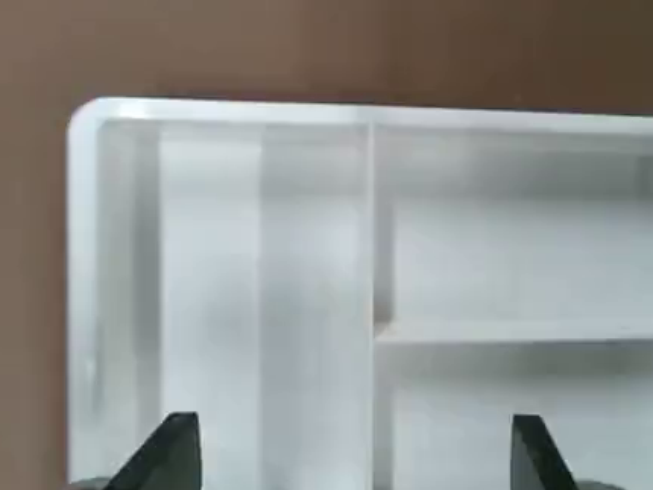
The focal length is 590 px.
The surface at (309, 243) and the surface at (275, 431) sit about 2.7 in from each other.
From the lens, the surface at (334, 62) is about 8.4 in away.
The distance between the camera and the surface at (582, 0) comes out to 8.5 in.
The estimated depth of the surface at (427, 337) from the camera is 8.4 in.
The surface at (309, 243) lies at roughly 8.4 in from the camera.
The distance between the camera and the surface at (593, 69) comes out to 8.5 in.
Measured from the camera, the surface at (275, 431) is 8.4 in away.
